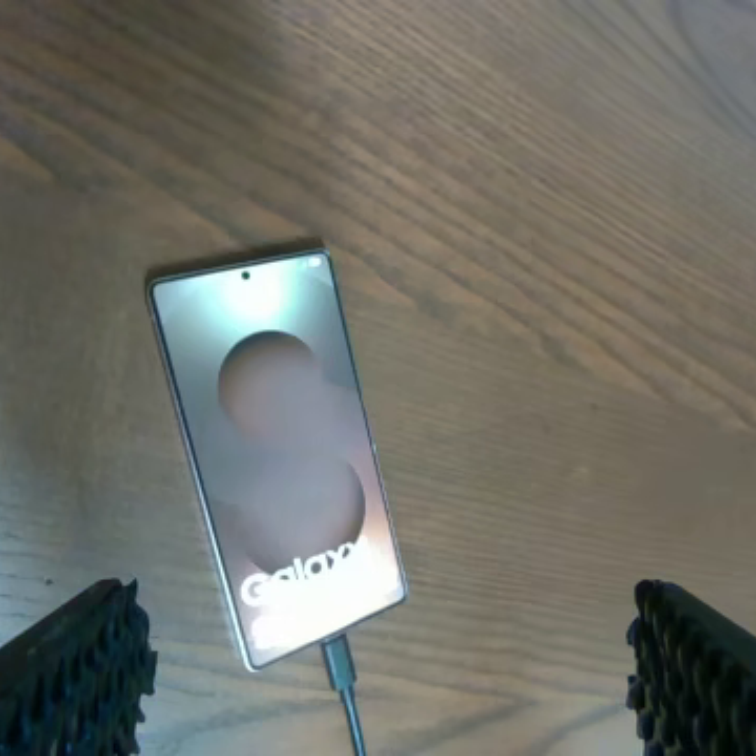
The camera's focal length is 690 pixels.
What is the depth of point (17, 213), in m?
0.24
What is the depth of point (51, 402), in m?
0.24
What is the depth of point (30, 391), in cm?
24.2
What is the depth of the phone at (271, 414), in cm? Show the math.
Physical span ≈ 15.9 cm
Edge pixels: (237, 265), (324, 637)
Span in pixels = √((324 − 237)² + (637 − 265)²) = 382 px
Depth = focal length × physical span / span in pixels = 690 × 15.9 / 382 = 28.7 cm
